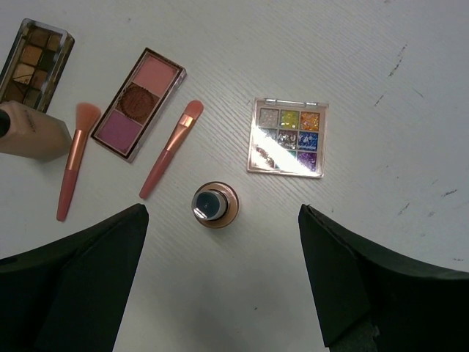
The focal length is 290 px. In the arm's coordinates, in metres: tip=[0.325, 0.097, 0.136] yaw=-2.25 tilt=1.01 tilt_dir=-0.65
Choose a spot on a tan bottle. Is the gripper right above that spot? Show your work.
Tan bottle: at (33, 135)
Going straight down, the gripper lands at: (229, 213)
Gap right in the image ≈ -0.163 m
Gap up in the image ≈ 0.064 m
Image right, in the arm's axes = (cos(yaw), sin(yaw)) = (cos(-2.25), sin(-2.25)) = (-0.628, -0.778)
Image up, in the arm's axes = (-sin(yaw), cos(yaw)) = (0.778, -0.628)
Move = gap right * image right + gap up * image up = -0.163 * (-0.628, -0.778) + 0.064 * (0.778, -0.628) = (0.152, 0.087) m
Goal = tip + move = (0.325, 0.097) + (0.152, 0.087) = (0.477, 0.184) m
Length of the move = sqrt(0.152^2 + 0.087^2) = 0.175 m
Lined up (within 0.02 m)? 0.175 >= 0.02, so no
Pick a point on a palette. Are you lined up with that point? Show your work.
Palette: at (287, 144)
Going straight down, the gripper lands at: (229, 213)
Gap right in the image ≈ 0.051 m
Gap up in the image ≈ 0.066 m
Image right, in the arm's axes = (cos(yaw), sin(yaw)) = (cos(-2.25), sin(-2.25)) = (-0.628, -0.778)
Image up, in the arm's axes = (-sin(yaw), cos(yaw)) = (0.778, -0.628)
Move = gap right * image right + gap up * image up = 0.051 * (-0.628, -0.778) + 0.066 * (0.778, -0.628) = (0.019, -0.081) m
Goal = tip + move = (0.325, 0.097) + (0.019, -0.081) = (0.344, 0.016) m
Length of the move = sqrt(0.019^2 + (-0.081)^2) = 0.083 m
Lined up (within 0.02 m)? 0.083 >= 0.02, so no
